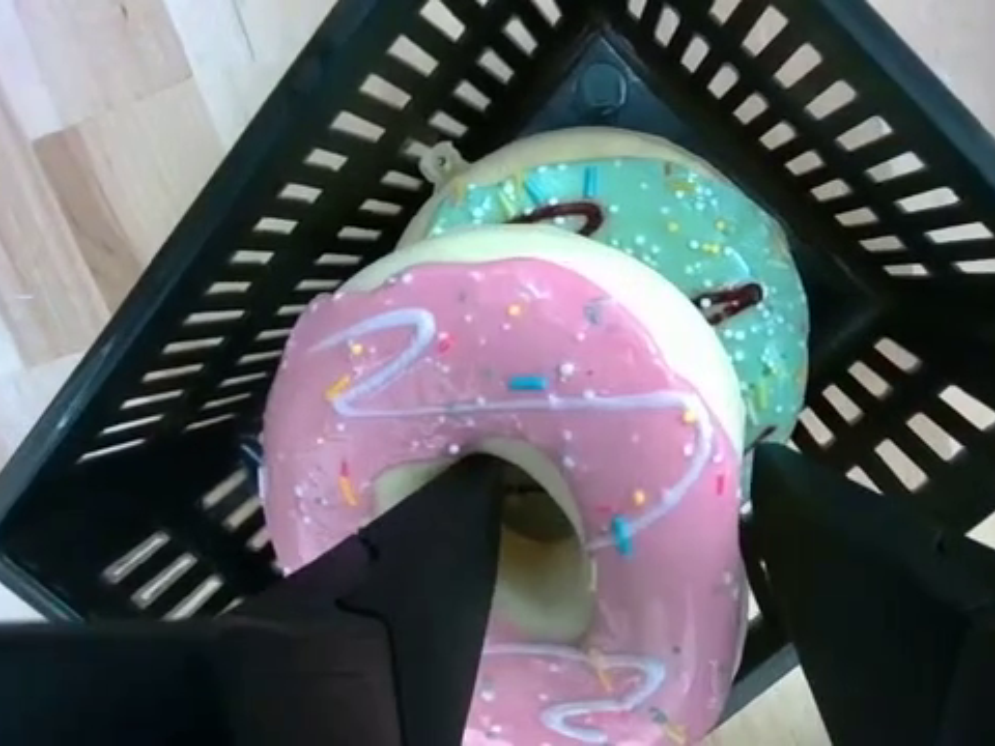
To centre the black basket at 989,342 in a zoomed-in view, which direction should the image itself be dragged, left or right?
Left
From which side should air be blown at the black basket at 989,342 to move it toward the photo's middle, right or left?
Right
